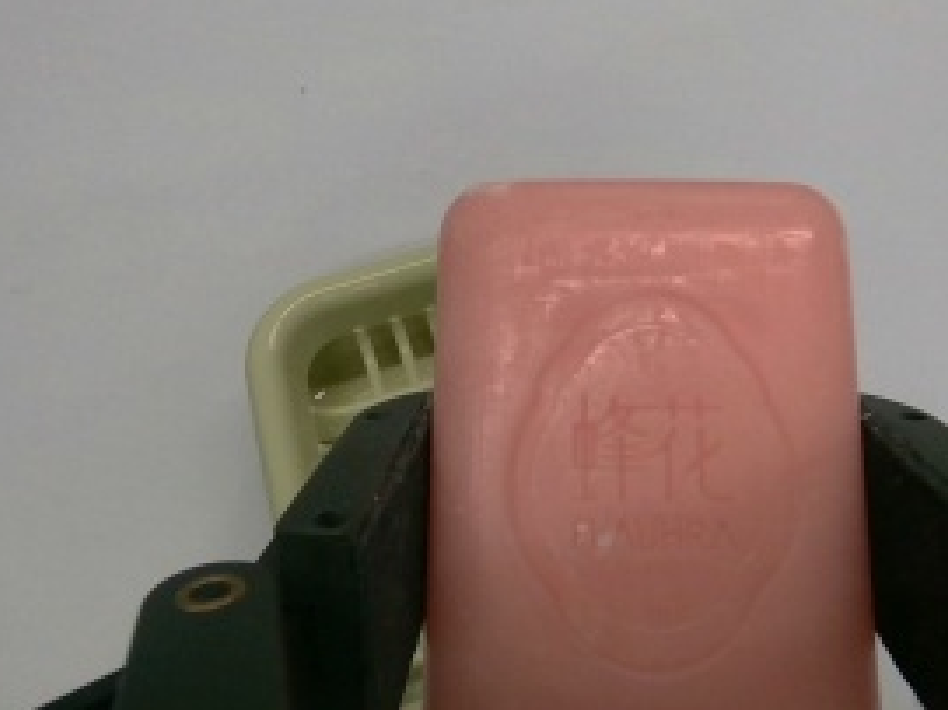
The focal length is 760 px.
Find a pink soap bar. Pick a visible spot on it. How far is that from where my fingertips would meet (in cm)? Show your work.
Where the fingertips would meet: pixel (621, 456), depth ≈ 11.4 cm
Pink soap bar: pixel (652, 638), depth ≈ 8.1 cm
Forward = object depth − fingertip depth = 8.1 − 11.4 = -3.3 cm
Right of the fingertips ≈ 0.1 cm
Down from the fingertips ≈ 1.7 cm
Straight-line distance = √(forward² + right² + down²) = √((-3.3)² + 0.1² + 1.7²) = 3.7 cm
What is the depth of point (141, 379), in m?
0.198
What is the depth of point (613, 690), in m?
0.080
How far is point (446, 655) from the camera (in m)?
0.083
